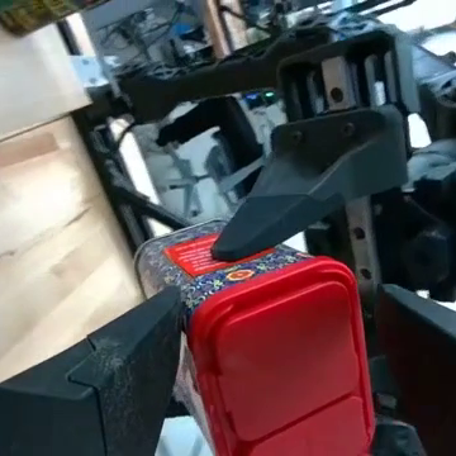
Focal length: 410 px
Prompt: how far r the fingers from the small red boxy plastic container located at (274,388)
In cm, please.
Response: 2.2

